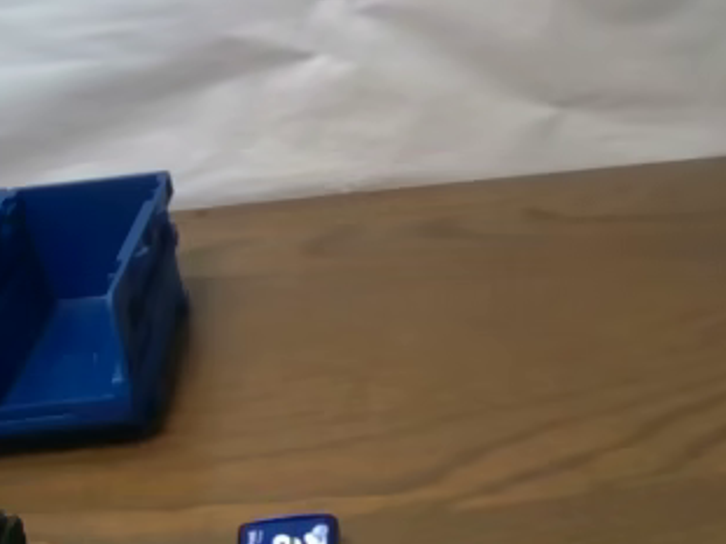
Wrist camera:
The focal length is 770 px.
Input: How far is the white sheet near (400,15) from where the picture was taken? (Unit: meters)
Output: I'd say 0.57 meters.
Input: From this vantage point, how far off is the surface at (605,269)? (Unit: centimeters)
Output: Its depth is about 50 centimeters.
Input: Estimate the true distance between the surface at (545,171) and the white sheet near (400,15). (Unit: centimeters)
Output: About 18 centimeters, straight-line.
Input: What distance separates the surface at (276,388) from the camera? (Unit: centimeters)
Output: Maybe 41 centimeters.
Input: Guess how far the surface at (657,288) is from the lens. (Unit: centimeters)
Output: Depth: 47 centimeters.
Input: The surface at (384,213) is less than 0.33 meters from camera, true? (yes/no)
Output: No.
